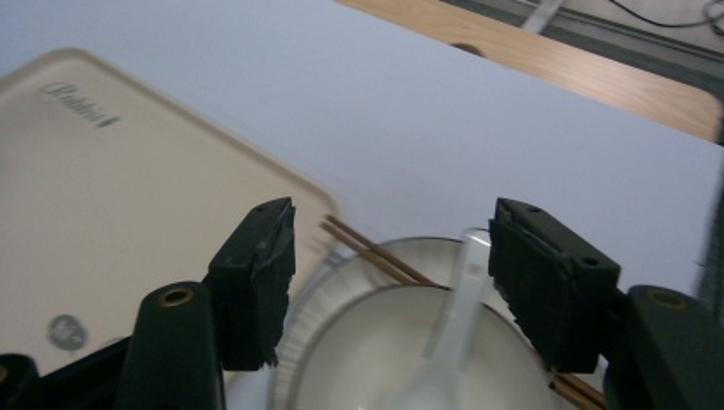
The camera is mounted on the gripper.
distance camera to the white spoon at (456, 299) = 7.0 inches.
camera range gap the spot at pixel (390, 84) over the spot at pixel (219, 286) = 11.6 inches.
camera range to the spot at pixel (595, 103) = 13.7 inches.
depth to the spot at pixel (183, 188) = 11.9 inches.
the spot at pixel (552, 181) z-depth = 12.0 inches.
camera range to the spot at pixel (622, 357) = 2.6 inches.
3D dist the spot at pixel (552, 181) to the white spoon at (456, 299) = 7.1 inches.
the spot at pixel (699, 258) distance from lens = 10.6 inches.
